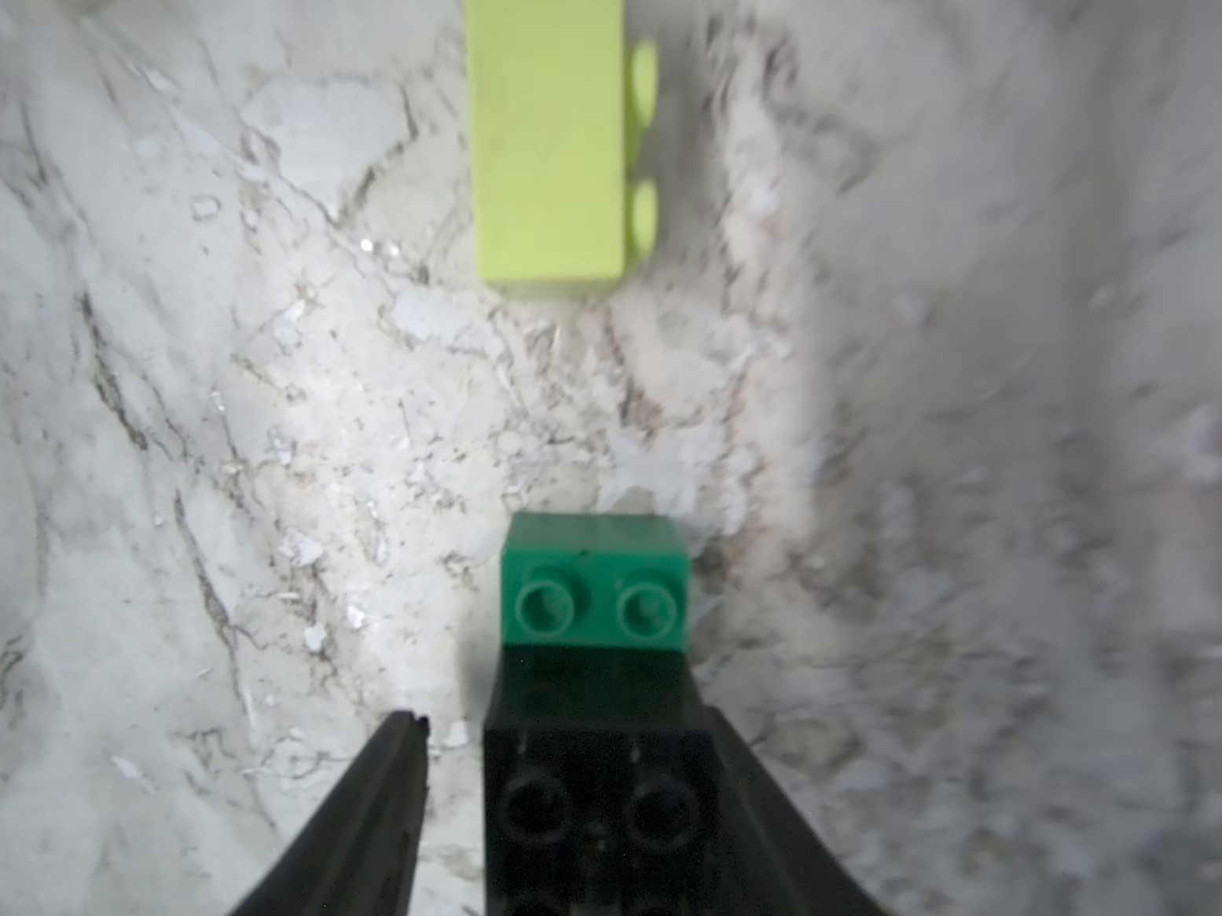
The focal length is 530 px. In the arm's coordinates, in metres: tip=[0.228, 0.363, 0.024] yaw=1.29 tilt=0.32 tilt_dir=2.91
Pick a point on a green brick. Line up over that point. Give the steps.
Green brick: at (596, 595)
Spot straight below the gripper: (542, 686)
Gap right in the image ≈ 0.009 m
Gap up in the image ≈ 0.027 m
Image right, in the arm's axes = (cos(yaw), sin(yaw)) = (cos(1.29), sin(1.29)) = (0.277, 0.961)
Image up, in the arm's axes = (-sin(yaw), cos(yaw)) = (-0.961, 0.277)
Move = gap right · image right + gap up · image up = 0.009 · (0.277, 0.961) + 0.027 · (-0.961, 0.277) = (-0.023, 0.016) m
New position = tip + move = (0.228, 0.363) + (-0.023, 0.016) = (0.205, 0.379) m
Distance to move = √((-0.023)² + 0.016²) = 0.028 m
Lined up to begin with (within 0.02 m)? 0.028 ≥ 0.02, so no
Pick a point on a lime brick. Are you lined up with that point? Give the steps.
Lime brick: at (548, 129)
Spot straight below the gripper: (542, 686)
Gap right in the image ≈ 0.000 m
Gap up in the image ≈ 0.091 m
Image right, in the arm's axes = (cos(yaw), sin(yaw)) = (cos(1.29), sin(1.29)) = (0.277, 0.961)
Image up, in the arm's axes = (-sin(yaw), cos(yaw)) = (-0.961, 0.277)
Move = gap right · image right + gap up · image up = 0.000 · (0.277, 0.961) + 0.091 · (-0.961, 0.277) = (-0.087, 0.025) m
New position = tip + move = (0.228, 0.363) + (-0.087, 0.025) = (0.141, 0.388) m
Distance to move = √((-0.087)² + 0.025²) = 0.091 m
Lined up (within 0.02 m)? 0.091 ≥ 0.02, so no
